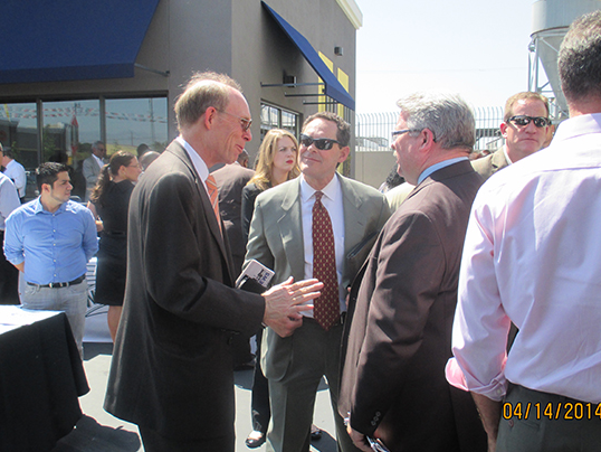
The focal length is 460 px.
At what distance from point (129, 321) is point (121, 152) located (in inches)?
133

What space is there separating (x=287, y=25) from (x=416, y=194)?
978cm

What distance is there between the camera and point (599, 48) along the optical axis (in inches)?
41.7

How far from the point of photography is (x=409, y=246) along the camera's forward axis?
1.48 m

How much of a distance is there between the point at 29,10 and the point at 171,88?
306 cm

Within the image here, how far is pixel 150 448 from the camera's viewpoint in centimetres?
177

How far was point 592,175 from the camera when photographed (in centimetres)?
101

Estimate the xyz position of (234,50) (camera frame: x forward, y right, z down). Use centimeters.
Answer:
(830, -118, -311)

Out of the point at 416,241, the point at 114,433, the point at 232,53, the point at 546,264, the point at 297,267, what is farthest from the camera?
the point at 232,53

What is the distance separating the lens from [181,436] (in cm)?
171

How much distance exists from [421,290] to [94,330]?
4.62 meters

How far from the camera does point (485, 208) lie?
1.17m

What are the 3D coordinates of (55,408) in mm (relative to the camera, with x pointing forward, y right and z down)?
(3057, -1599, 1192)

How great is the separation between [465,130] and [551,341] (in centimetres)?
93

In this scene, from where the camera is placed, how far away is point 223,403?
1816mm

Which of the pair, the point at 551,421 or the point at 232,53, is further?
the point at 232,53

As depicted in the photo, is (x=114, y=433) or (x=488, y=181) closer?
(x=488, y=181)

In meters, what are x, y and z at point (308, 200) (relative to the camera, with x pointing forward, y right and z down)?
(2.52, 0.05, -0.14)

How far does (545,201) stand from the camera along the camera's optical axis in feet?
3.45

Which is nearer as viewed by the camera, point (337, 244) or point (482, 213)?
point (482, 213)

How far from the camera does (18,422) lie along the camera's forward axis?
2.80 m

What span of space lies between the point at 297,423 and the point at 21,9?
963 centimetres

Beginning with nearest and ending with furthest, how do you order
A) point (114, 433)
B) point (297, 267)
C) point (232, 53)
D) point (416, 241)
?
1. point (416, 241)
2. point (297, 267)
3. point (114, 433)
4. point (232, 53)
